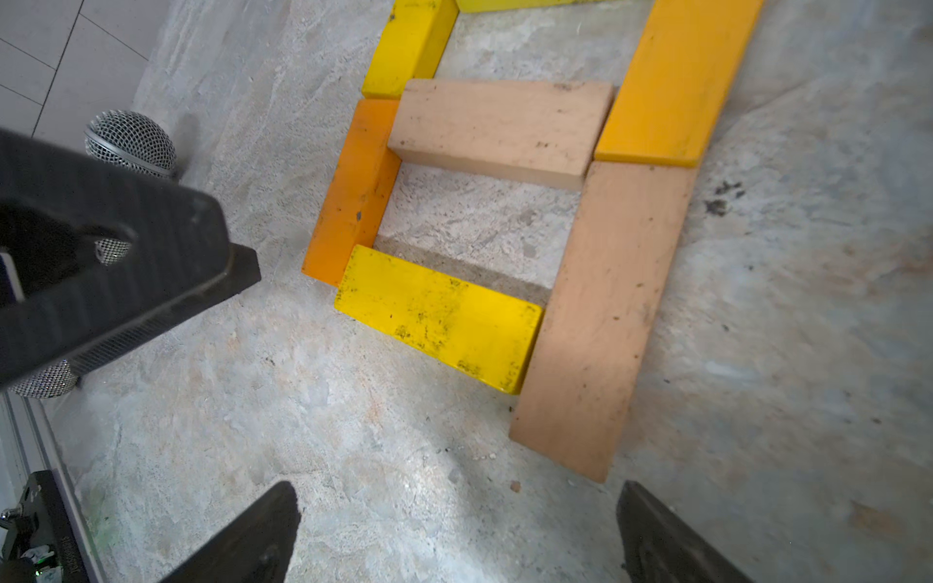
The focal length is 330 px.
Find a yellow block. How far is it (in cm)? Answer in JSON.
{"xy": [471, 326], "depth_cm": 12.4}
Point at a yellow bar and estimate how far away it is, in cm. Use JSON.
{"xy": [419, 25], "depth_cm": 15.8}
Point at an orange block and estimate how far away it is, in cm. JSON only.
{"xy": [367, 164], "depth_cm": 16.3}
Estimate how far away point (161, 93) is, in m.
0.334
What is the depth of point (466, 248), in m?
0.146
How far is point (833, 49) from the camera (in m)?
0.100
